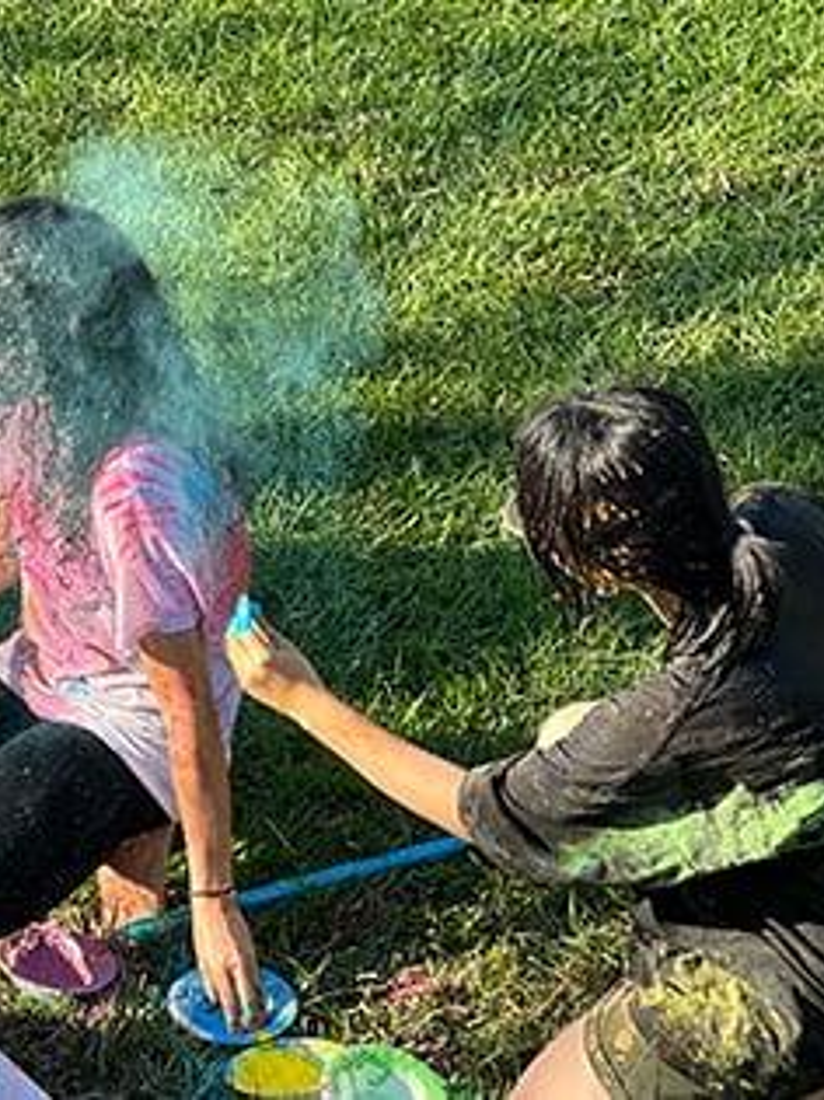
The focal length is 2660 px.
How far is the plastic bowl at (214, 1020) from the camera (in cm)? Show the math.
Opposite edges: (166, 1008), (299, 1004)
Real size ~ 15.8 cm
Size in the image = sqrt((299 - 166)**2 + (1008 - 1004)**2) = 133 px
Distance = focal length * real size / size in the image = 2660 * 15.8 / 133 = 316.0 cm
